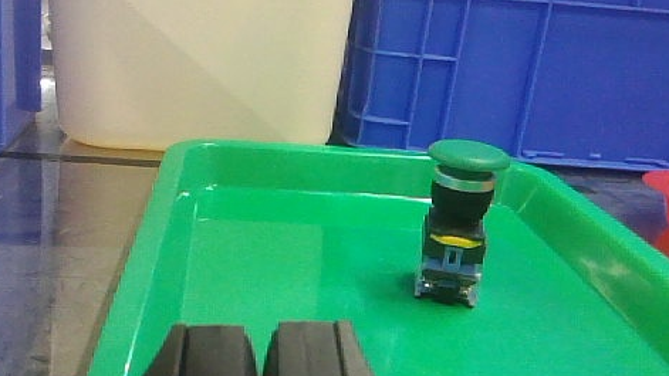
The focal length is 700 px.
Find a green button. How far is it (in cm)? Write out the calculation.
Pixel: (463, 153)
Endpoints: (429, 155), (507, 155)
Span in the image = 507 - 429 = 78 px
Real span ≈ 3.7 cm
Distance from the camera = focal length · real span / span in the image = 700 · 3.7 / 78 = 33.2 cm
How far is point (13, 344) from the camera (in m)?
0.28
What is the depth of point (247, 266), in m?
0.37
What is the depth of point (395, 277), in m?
0.37
